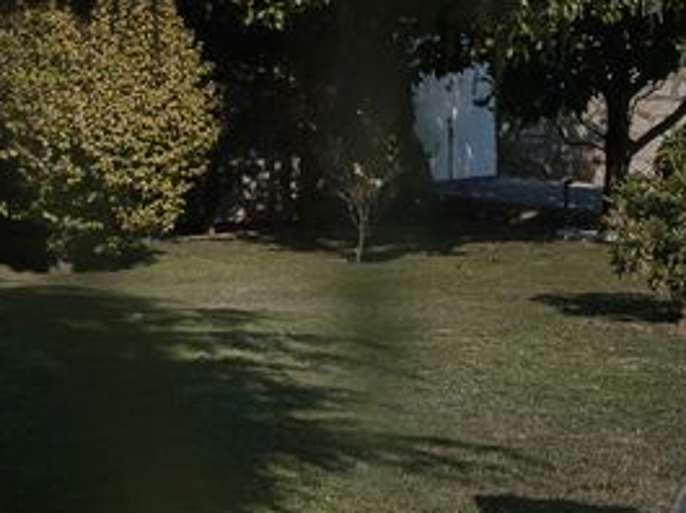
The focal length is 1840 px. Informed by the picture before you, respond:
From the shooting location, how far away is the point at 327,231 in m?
22.1

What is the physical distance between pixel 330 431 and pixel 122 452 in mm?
1178

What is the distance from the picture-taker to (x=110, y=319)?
15336 mm

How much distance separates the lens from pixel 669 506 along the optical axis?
8.11 meters

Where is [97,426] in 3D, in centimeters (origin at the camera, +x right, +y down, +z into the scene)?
(-134, 92, 1023)

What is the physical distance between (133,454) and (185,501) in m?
1.13

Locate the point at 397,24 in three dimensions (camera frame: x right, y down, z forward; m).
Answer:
(0.10, -0.44, 3.44)

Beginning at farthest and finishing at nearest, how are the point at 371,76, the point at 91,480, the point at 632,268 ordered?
the point at 632,268
the point at 91,480
the point at 371,76

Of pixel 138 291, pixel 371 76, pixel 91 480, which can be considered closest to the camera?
pixel 371 76

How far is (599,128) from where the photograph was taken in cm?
2698

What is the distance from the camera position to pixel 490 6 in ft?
11.9

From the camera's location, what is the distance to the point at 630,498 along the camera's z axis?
8254 mm

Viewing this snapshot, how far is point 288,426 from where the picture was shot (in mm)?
10151

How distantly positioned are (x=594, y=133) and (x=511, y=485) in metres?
18.1

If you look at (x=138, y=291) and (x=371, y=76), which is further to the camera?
(x=138, y=291)

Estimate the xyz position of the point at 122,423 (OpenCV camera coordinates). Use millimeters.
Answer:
(-1214, 921, 10343)

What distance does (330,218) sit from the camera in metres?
22.5

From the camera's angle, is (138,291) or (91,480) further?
(138,291)

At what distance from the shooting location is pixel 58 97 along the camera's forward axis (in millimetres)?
17196

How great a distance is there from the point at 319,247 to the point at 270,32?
2444mm

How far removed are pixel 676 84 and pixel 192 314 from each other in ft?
49.1

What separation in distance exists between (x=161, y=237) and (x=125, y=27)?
533 cm

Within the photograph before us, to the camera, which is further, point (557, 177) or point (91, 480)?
point (557, 177)
